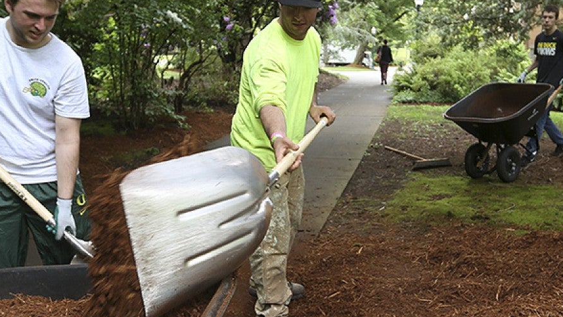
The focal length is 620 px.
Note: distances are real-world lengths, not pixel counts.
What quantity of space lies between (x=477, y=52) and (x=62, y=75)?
16.1 meters

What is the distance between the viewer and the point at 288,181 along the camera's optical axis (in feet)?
10.5

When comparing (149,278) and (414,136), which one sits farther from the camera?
(414,136)

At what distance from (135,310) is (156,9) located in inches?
220

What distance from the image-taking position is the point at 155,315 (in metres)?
1.81

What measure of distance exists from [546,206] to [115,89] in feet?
17.7

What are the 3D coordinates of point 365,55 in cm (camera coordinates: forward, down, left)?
(3813, -630, -513)

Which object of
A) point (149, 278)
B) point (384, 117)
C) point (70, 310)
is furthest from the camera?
point (384, 117)

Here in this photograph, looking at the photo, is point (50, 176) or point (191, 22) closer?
point (50, 176)

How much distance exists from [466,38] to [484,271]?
1503cm

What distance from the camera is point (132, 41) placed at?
788 centimetres

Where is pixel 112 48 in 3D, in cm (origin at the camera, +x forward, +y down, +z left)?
(768, -136, 209)

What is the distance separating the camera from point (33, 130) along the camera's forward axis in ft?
8.50

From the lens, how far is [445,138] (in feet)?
32.1

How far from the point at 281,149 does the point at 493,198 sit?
13.1 ft

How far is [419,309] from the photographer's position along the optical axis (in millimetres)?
3492

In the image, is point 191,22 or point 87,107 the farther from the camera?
point 191,22

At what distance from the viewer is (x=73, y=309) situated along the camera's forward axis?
2.08m

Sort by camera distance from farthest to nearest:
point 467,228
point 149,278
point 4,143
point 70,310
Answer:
point 467,228
point 4,143
point 70,310
point 149,278

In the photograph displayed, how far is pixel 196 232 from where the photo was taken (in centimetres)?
181

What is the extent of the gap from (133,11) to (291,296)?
4.39m

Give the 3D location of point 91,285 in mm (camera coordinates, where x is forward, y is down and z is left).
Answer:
(2215, 449, 674)

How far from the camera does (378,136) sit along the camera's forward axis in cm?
997
